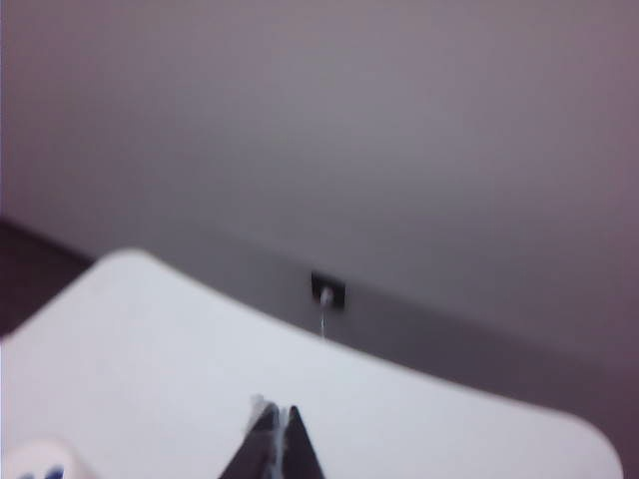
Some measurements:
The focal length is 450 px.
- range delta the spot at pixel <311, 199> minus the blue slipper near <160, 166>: Not in the image.
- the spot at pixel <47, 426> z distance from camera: 505 mm.
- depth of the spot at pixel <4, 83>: 1204 mm.
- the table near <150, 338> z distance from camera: 599 mm.
